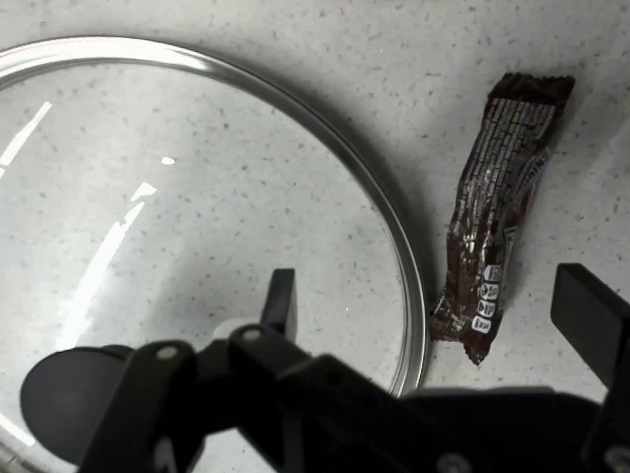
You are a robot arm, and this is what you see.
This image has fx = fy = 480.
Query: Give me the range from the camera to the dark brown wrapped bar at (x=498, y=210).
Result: 190 millimetres.
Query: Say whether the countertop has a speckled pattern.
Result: Yes, it is speckled.
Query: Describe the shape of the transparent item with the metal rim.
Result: Round
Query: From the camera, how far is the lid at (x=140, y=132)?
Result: 219 millimetres.
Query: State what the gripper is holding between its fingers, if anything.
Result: Nothing
